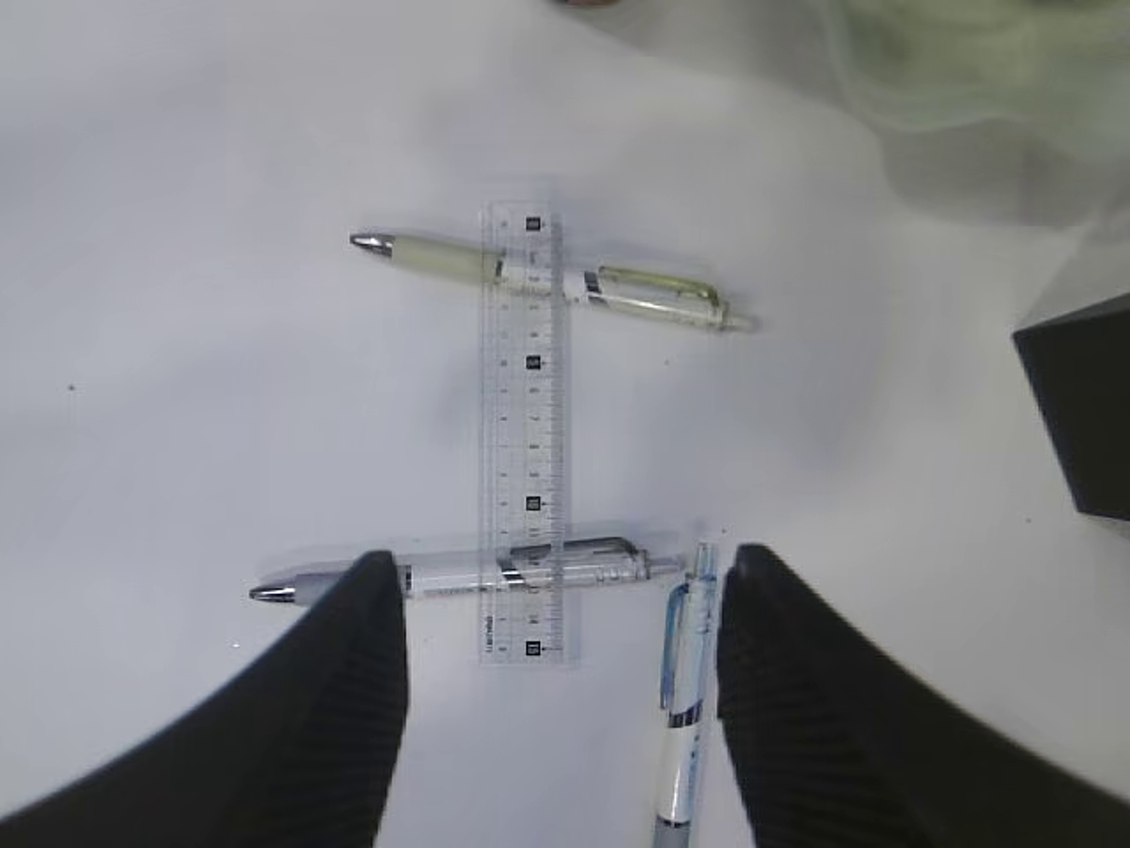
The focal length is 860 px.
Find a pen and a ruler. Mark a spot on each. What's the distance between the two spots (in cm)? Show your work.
Pen: pixel (622, 290), depth ≈ 31.4 cm
Ruler: pixel (523, 301), depth ≈ 31.7 cm
Offset in the image plane ≈ 3.6 cm
Depth offset = 31.7 − 31.4 = 0.3 cm
Distance = √(offset in the image plane² + depth offset²) = √(3.6² + 0.3²) = 3.6 cm
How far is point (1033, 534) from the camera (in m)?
0.322
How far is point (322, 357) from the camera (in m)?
0.317
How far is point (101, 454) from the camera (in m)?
0.314
